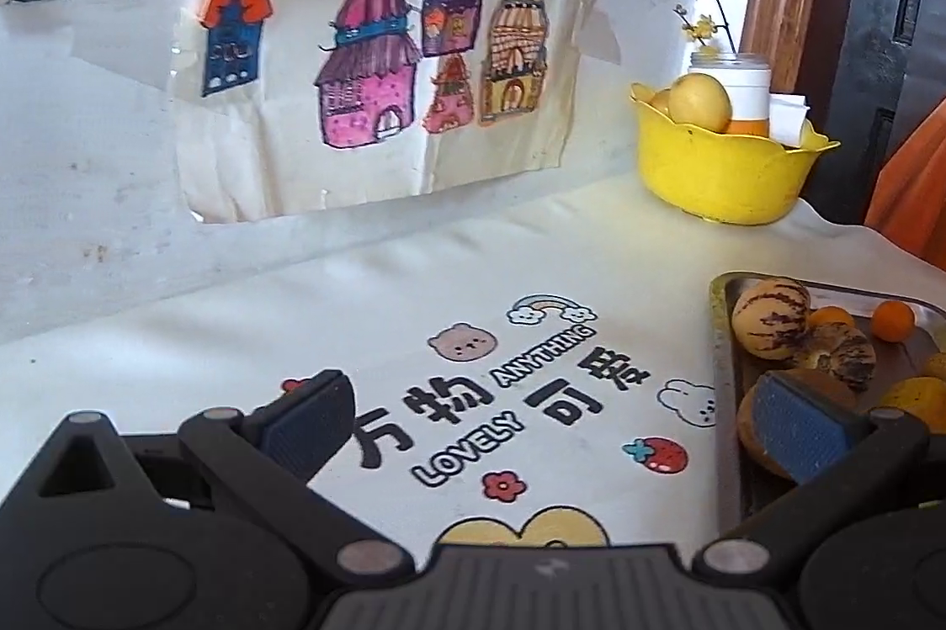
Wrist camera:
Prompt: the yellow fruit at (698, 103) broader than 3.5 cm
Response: Yes.

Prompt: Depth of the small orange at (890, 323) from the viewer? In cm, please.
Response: Approximately 39.7 cm.

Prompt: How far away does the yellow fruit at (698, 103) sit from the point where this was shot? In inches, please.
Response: Approximately 20.4 in.

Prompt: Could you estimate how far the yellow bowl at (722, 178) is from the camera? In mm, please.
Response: Approximately 546 mm.

